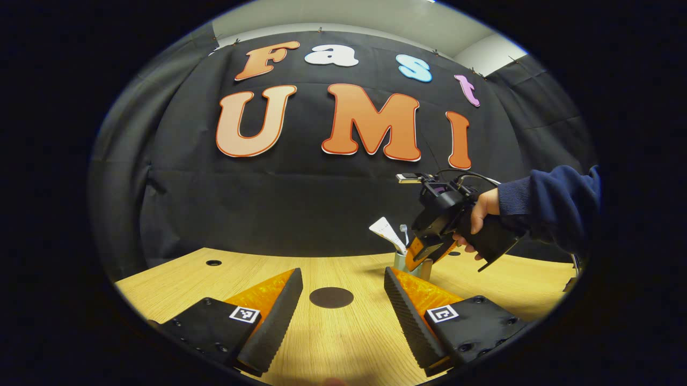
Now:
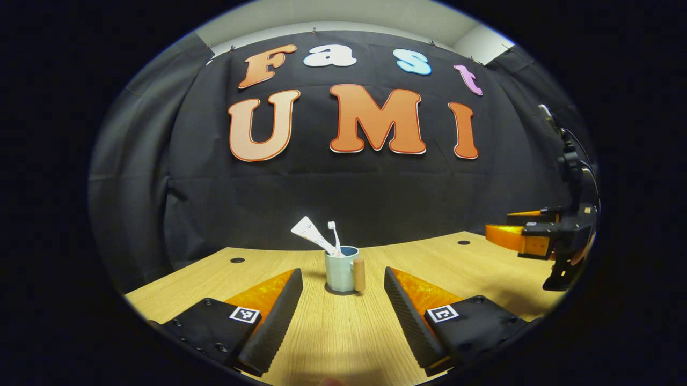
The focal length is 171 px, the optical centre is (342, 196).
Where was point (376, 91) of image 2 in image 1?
[375, 94]
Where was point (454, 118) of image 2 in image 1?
[451, 127]
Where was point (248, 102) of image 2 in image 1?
[241, 94]
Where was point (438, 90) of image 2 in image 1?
[436, 98]
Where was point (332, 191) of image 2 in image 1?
[320, 194]
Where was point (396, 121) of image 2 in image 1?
[392, 125]
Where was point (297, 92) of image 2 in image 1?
[294, 88]
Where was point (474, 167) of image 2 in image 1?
[466, 178]
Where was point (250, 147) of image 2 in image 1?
[237, 142]
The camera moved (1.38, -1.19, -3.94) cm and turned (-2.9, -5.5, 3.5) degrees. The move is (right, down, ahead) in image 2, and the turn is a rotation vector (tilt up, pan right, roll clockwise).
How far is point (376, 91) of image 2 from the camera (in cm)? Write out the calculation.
In image 1: (375, 94)
Lens distortion: too large to triangulate
Depth: about 51.9 cm
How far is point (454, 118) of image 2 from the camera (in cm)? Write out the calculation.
In image 1: (451, 127)
Lens distortion: too large to triangulate
Depth: about 55.5 cm
